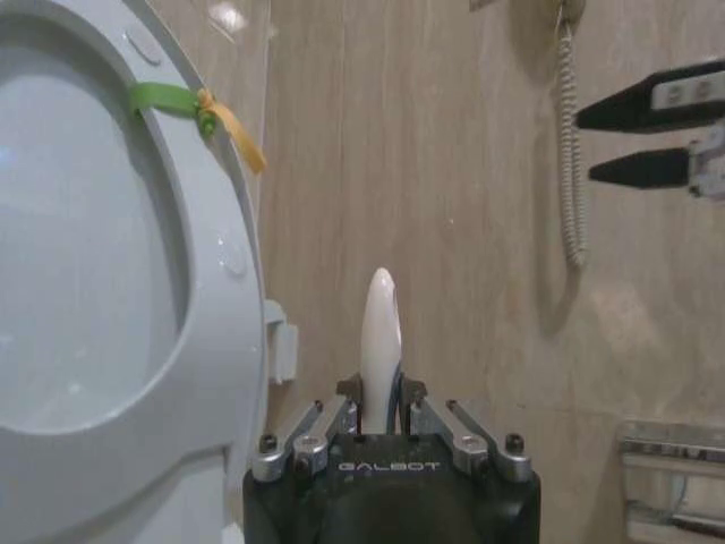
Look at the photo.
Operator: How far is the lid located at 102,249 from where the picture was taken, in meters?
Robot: About 0.372 metres
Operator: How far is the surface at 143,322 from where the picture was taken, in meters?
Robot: About 0.381 metres
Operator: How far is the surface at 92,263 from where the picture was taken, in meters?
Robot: About 0.362 metres
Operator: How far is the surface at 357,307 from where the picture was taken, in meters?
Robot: About 0.745 metres
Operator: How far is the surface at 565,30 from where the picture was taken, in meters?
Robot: About 0.562 metres
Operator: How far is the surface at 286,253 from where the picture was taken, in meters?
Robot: About 0.871 metres
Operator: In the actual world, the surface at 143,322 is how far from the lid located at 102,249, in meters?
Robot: About 0.067 metres
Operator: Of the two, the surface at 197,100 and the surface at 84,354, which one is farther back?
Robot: The surface at 197,100
